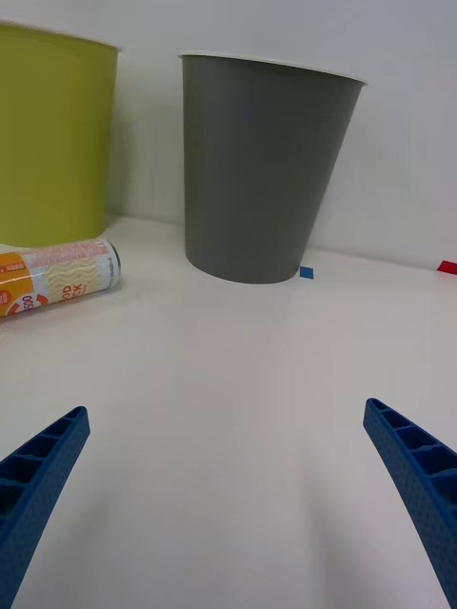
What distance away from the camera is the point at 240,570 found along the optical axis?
17.8 cm

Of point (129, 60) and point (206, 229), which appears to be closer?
point (206, 229)

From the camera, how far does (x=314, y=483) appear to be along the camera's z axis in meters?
0.23

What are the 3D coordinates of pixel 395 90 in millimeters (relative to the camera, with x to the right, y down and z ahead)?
(223, -285, 490)

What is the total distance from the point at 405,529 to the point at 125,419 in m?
0.18

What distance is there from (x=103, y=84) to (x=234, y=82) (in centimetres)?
17.3

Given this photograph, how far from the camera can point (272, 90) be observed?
0.34m

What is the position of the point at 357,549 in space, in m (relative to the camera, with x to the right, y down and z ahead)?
(0.069, 0.129, 0.195)

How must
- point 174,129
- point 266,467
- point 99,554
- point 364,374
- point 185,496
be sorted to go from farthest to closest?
point 174,129 > point 364,374 > point 266,467 > point 185,496 > point 99,554

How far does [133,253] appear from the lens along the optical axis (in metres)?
0.49

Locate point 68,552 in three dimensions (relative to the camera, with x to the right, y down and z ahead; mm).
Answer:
(-75, 117, 175)

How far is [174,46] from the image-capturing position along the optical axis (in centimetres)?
49.6

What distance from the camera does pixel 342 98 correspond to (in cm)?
35.9

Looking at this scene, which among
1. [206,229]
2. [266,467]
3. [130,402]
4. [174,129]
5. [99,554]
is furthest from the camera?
[174,129]

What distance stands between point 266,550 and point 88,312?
253mm

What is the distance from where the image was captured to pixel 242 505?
20.7cm

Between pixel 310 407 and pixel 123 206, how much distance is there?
473 millimetres

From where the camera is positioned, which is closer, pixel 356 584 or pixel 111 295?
pixel 356 584

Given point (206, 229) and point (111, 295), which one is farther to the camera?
point (206, 229)

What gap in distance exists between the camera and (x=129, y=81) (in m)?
0.52

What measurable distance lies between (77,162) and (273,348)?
31.8 centimetres

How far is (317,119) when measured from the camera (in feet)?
1.18

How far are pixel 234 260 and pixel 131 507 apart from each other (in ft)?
0.98
